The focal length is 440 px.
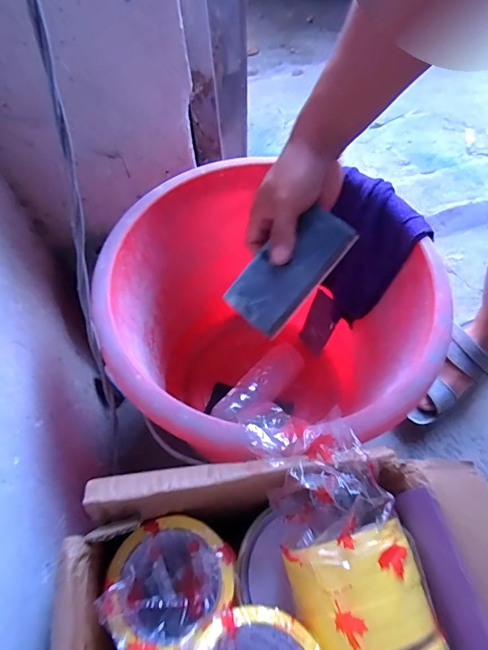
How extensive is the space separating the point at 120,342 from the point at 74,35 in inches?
11.71

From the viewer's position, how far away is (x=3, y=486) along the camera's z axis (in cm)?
36.1

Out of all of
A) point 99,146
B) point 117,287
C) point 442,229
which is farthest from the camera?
point 442,229

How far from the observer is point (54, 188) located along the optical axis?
562mm

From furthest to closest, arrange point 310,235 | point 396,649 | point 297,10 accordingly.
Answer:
point 297,10 > point 310,235 > point 396,649

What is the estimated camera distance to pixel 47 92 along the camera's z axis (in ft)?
1.51

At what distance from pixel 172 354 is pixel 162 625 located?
0.44 metres

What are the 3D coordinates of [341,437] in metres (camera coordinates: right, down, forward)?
(0.078, 0.090, 0.348)

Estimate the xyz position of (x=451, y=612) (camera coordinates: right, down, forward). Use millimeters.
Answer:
(153, 212, 321)

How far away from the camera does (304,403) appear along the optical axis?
72.7cm

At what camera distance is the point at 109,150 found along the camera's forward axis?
21.17 inches

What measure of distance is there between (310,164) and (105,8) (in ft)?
0.80

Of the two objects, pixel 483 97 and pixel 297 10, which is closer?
pixel 483 97

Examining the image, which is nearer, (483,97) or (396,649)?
(396,649)

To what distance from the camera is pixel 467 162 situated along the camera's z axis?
1061mm

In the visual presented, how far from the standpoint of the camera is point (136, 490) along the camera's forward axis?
317 millimetres

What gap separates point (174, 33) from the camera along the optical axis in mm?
452

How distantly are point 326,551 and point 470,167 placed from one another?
3.367 ft

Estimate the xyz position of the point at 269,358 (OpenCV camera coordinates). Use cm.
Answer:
(4.1, 5.5, 72.0)

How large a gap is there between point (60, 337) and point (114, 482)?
13.37 inches

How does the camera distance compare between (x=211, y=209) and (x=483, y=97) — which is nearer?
(x=211, y=209)

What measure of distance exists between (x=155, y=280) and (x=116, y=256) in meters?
0.12

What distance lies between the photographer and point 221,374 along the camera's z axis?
0.80m
